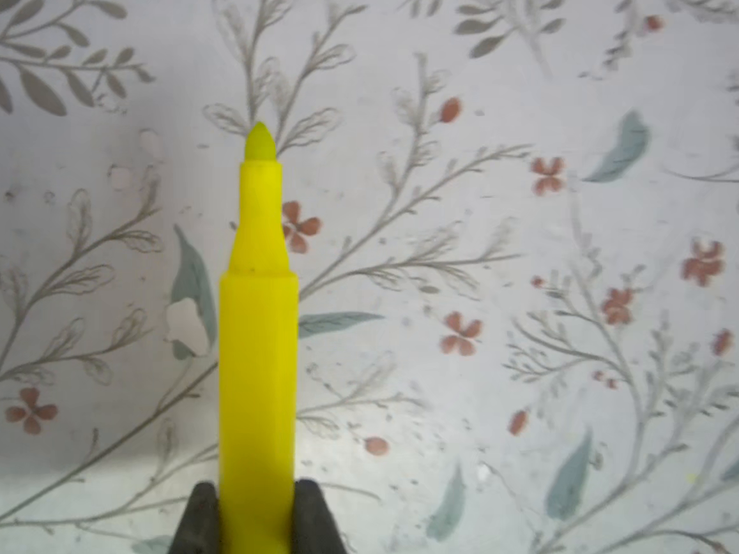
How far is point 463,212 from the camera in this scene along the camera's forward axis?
0.14 m

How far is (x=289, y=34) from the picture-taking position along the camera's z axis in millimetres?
116

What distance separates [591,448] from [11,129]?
20.3cm

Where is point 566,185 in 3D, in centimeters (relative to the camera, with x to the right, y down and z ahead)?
(6.0, -2.8, 15.7)

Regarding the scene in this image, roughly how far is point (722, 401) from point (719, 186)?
7.2 centimetres

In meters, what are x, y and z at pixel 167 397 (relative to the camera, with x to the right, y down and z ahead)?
(-0.057, 0.032, 0.113)

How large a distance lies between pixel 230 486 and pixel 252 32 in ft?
0.34

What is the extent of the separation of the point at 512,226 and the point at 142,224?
113mm

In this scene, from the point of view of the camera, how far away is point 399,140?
13.2 cm

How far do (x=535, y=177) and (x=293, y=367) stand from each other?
106 mm

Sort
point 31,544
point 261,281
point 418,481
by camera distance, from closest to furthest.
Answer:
point 261,281, point 31,544, point 418,481

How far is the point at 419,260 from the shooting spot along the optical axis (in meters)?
0.14

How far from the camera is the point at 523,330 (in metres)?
0.16

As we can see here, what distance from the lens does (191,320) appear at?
11.4 cm

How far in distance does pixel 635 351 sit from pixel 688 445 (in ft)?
0.14

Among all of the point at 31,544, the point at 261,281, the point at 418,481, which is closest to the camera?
the point at 261,281

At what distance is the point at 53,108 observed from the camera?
93 millimetres

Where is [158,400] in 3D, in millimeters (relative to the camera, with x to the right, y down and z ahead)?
(-60, 33, 112)

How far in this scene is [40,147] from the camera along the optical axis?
0.09 meters

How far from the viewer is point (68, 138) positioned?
95 millimetres

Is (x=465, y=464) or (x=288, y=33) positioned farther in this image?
(x=465, y=464)

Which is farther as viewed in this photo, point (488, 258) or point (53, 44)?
point (488, 258)

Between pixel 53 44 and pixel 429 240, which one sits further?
pixel 429 240
